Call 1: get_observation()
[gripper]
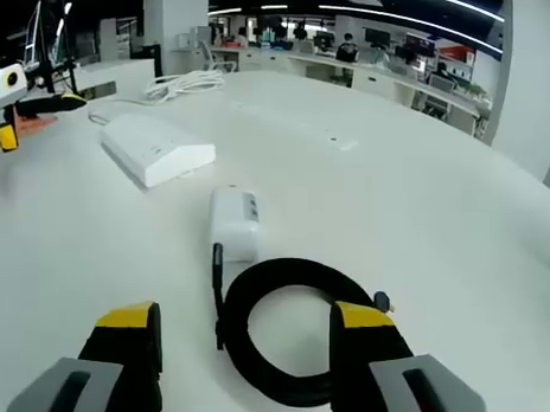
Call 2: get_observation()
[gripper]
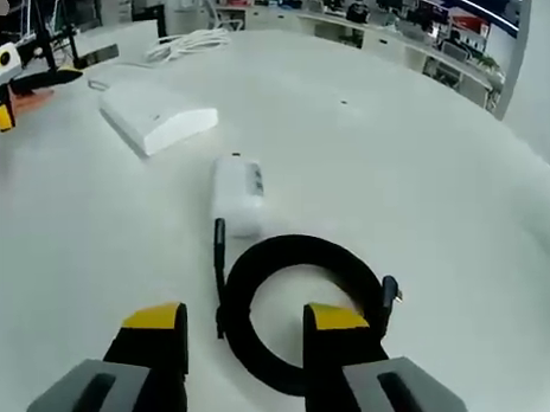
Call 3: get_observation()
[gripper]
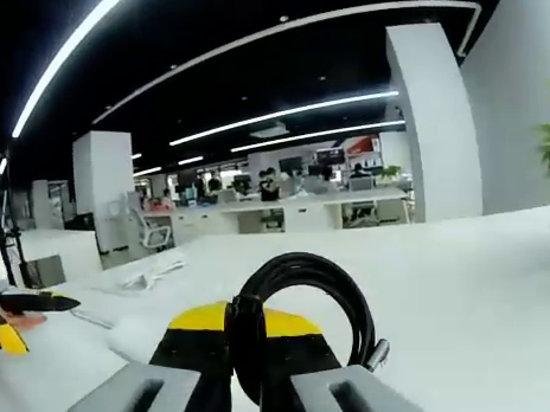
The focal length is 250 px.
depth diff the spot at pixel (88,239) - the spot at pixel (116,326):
1.452 m
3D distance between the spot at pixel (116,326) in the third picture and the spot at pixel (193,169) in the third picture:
5.033 m
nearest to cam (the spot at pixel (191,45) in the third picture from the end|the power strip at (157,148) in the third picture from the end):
the power strip at (157,148) in the third picture from the end
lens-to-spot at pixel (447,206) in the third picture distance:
2.265 m
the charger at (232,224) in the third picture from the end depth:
0.157 m
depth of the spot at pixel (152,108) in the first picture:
0.481 m
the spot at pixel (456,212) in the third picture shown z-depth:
2.226 m
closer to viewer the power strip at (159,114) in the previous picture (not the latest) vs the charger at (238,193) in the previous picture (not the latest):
the charger
